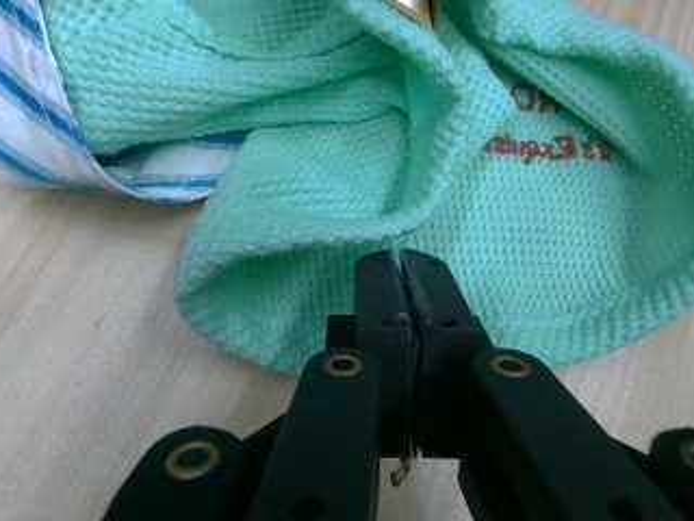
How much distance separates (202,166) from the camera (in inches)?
4.71

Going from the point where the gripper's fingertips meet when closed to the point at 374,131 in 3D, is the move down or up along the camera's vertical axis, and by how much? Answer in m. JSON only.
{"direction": "up", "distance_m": 0.042}

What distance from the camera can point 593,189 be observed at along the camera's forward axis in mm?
130

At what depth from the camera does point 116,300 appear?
0.364 ft

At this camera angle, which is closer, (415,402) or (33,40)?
(415,402)

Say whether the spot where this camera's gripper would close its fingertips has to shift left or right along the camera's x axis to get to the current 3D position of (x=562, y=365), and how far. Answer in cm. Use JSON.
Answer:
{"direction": "right", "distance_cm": 4.2}

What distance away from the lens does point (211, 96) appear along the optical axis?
0.110 metres

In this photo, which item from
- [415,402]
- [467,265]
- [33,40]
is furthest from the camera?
[467,265]

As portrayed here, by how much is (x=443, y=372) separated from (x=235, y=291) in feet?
0.138

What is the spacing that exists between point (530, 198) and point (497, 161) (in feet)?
0.044

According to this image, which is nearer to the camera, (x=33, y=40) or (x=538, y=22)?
(x=33, y=40)

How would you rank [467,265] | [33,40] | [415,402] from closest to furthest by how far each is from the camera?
[415,402]
[33,40]
[467,265]

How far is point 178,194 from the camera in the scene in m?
0.114

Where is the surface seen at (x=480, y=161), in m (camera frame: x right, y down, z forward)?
(0.037, -0.027, 0.129)

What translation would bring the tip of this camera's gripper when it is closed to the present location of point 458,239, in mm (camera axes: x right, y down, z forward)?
(17, -13, 9)

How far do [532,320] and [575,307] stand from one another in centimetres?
1.3

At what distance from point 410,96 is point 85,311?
95mm

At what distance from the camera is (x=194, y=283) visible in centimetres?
8.1

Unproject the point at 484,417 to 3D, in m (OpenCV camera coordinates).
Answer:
(0.019, 0.021, 0.063)

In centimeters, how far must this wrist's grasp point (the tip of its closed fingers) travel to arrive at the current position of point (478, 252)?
2.6

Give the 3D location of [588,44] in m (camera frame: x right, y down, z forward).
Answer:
(0.062, -0.056, 0.119)

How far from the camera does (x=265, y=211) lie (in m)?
0.088

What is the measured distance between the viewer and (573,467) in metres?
0.049

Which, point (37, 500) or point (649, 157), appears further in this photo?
point (649, 157)

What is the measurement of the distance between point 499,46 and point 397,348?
0.315ft

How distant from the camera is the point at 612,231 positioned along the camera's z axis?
12.7cm

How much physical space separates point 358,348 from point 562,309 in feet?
0.229
